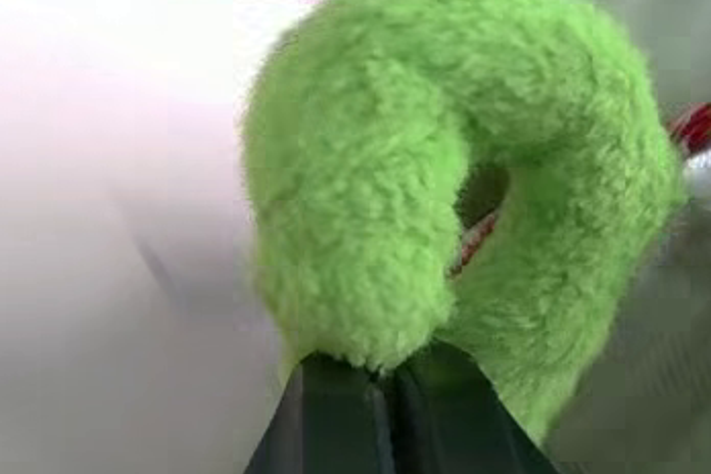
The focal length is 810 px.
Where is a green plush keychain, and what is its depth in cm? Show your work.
Pixel: (462, 168)
Endpoints: (244, 126), (650, 244)
Size in the image = √((650 - 244)² + (244 - 126)²) = 423 px
Actual size ≈ 4.8 cm
Distance = focal length × actual size / size in the image = 810 × 4.8 / 423 = 9.2 cm
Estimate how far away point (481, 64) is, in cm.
8.0
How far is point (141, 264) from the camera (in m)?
0.25
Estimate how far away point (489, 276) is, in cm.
9.2
